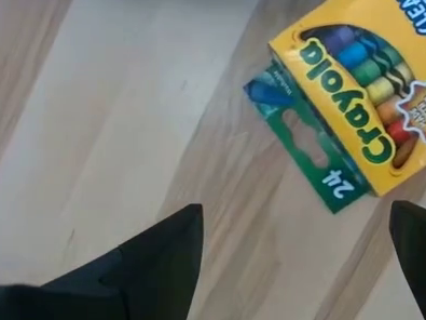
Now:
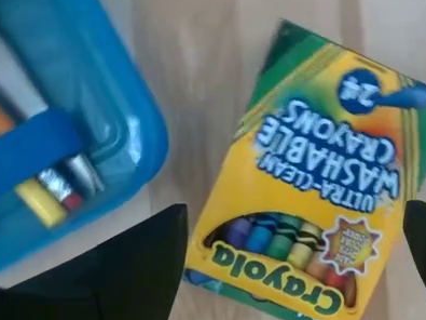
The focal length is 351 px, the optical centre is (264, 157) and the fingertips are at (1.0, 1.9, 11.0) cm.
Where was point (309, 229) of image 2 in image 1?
[403, 71]
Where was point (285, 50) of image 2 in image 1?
out of view
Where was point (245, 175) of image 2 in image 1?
out of view
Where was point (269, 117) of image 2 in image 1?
out of view
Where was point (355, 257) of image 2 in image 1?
out of view
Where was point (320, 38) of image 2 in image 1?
out of view
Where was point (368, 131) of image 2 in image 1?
out of view
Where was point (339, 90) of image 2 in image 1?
out of view
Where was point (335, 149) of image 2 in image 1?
out of view
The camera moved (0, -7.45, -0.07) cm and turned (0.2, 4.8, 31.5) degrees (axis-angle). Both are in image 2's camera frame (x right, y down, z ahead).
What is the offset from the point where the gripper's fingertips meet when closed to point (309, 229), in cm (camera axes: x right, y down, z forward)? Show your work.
Same point in image 1: (403, 71)
Lens distortion: small
Without the rotation = (403, 71) rotated by (-0.2, -4.8, -31.5) degrees = (309, 23)
Shift in y = 23 - 229 = -206 px
Pixels from centre = 23 - 157 = -134 px
Depth = (focal length * move down - pixels from centre * move ahead) / shift = (351 * (-7.45) - (-134) * (-0.07)) / (-206) = (-2614.95 - 9.38) / (-206) = -2624.33 / (-206) = 12.7 cm
Right of the camera = (x - centre x) * depth / focal length = (309 - 264) * 12.7 / 351 = 1.6 cm
Down from the camera = (y - centre y) * depth / focal length = (229 - 157) * 12.7 / 351 = 2.6 cm
From the fingertips = (right, down, depth) - fingertips = (1.6, 2.6, 12.7) - (1.0, 1.9, 11.0) = (0.6, 0.7, 1.7) cm
Between the fingers? maybe
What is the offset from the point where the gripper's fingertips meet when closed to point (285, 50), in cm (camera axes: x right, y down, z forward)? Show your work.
Same point in image 1: out of view, so can't triangulate
Depth ~ 12.8 cm
Right of the camera = (x - centre x) * depth / focal length = (285 - 264) * 12.8 / 351 = 0.8 cm
Down from the camera = (y - centre y) * depth / focal length = (50 - 157) * 12.8 / 351 = -3.9 cm
From the fingertips = (right, down, depth) - fingertips = (0.8, -3.9, 12.8) - (1.0, 1.9, 11.0) = (-0.2, -5.8, 1.8) cm
Between the fingers? no
